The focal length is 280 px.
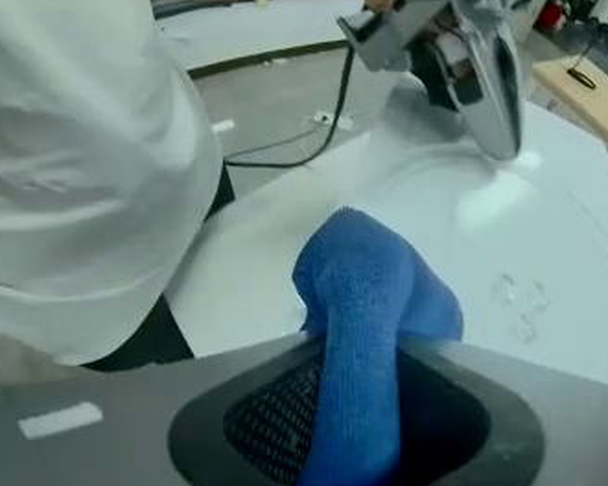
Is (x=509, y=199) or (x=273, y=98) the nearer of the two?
(x=509, y=199)

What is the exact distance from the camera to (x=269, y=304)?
0.42 metres

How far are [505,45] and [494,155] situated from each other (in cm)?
9.2

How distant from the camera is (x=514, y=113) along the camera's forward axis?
0.510 ft

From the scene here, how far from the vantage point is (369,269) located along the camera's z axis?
0.323ft

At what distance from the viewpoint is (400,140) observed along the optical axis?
0.683 feet

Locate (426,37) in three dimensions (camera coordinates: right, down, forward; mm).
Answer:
(82, -146, 149)

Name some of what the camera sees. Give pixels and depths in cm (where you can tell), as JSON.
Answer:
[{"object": "plate", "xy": [555, 231], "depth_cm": 16.8}, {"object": "cloth", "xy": [358, 323]}]

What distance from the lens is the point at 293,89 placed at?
1.67 metres

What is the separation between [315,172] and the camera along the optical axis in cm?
51.0

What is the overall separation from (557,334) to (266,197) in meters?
0.45

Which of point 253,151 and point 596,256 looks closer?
point 596,256

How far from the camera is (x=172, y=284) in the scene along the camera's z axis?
431 millimetres

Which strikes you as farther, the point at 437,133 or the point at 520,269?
the point at 437,133

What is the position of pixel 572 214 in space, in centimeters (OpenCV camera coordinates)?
(23.5, -1.6, 17.3)

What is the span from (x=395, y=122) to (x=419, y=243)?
4.63 inches

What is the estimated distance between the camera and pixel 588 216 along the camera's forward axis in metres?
0.17

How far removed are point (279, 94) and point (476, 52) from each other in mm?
1752
